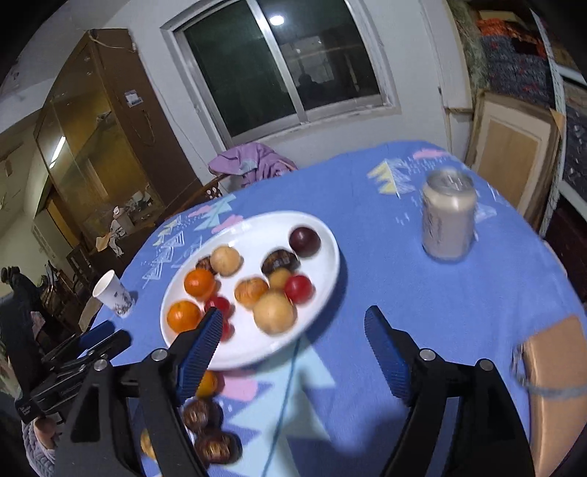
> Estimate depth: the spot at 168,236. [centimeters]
approx. 56.8cm
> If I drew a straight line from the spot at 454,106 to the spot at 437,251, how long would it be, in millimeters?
approx. 1319mm
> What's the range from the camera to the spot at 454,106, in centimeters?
approx. 87.5cm
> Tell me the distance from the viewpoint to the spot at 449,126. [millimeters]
approx. 973mm
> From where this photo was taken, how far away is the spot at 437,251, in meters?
approx. 0.217m
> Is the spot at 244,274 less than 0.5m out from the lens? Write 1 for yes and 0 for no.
1
